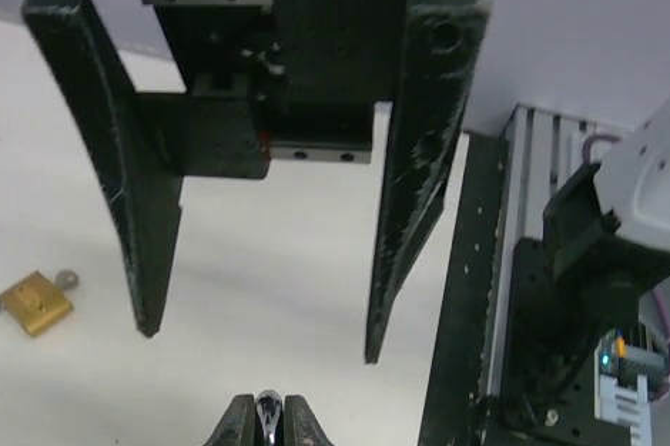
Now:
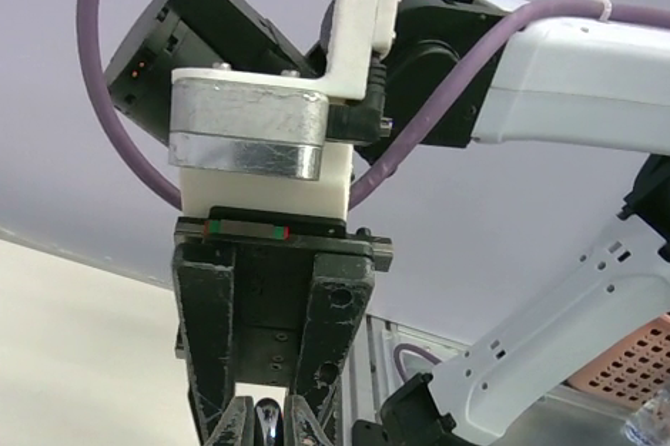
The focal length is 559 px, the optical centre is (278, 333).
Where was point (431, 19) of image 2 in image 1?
out of view
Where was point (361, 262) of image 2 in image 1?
out of view
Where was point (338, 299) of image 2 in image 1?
moved
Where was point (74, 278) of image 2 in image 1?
hidden
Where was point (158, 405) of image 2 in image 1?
[289, 217]
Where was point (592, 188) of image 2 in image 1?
out of view
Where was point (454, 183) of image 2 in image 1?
out of view
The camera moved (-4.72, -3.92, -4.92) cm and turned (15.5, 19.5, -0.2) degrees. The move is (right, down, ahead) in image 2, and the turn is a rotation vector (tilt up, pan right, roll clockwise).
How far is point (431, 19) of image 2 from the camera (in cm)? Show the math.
In image 1: out of view, so can't triangulate
Depth ≈ 22.0 cm
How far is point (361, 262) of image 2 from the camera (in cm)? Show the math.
In image 1: out of view, so can't triangulate
Depth ≈ 19.5 cm
